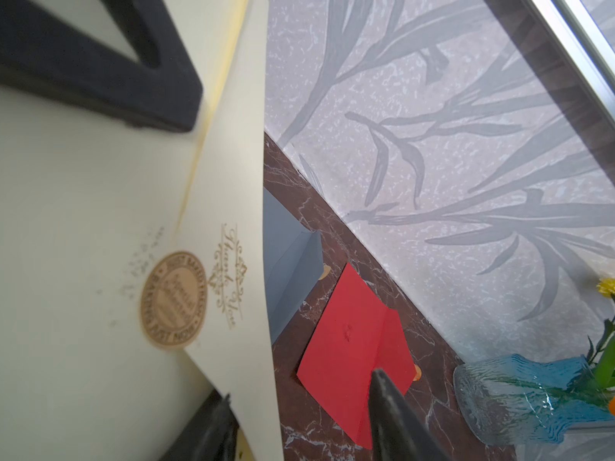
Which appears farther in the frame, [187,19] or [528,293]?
[528,293]

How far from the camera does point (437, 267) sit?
547 mm

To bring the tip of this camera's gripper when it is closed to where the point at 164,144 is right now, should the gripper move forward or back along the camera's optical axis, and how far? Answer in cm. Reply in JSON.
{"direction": "back", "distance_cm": 2.8}

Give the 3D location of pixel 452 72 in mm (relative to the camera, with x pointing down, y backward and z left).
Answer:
(-224, -399, -221)

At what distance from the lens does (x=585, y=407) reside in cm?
38.9

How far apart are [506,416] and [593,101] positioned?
46.6 centimetres

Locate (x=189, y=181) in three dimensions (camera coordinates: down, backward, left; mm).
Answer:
(-13, -76, 35)

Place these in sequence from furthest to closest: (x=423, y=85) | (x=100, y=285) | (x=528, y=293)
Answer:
(x=528, y=293) > (x=423, y=85) > (x=100, y=285)

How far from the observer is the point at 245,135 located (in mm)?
101

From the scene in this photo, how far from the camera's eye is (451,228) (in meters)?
0.502

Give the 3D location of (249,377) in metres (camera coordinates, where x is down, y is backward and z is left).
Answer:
(0.048, -0.089, 0.020)

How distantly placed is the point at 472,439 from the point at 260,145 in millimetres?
599

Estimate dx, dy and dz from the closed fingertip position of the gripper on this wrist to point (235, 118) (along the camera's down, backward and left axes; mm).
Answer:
(-90, -1, 26)

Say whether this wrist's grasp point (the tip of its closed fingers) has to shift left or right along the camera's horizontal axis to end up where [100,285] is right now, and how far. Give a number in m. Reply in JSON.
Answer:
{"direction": "left", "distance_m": 0.042}

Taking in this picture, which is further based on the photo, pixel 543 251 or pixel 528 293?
pixel 528 293

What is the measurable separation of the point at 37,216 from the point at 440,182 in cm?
52.3

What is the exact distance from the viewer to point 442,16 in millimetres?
374

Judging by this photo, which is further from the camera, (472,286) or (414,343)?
(472,286)

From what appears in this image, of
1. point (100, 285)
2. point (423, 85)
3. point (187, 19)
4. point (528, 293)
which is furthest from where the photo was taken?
point (528, 293)

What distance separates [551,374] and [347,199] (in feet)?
1.437

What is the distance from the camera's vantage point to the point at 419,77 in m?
0.416

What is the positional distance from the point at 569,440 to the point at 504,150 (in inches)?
23.17

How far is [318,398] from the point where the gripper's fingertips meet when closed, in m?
0.247

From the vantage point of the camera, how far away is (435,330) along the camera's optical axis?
557mm

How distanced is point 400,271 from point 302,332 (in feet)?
1.069

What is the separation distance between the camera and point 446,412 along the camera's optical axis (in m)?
0.449

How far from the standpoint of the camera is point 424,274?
1.848 feet
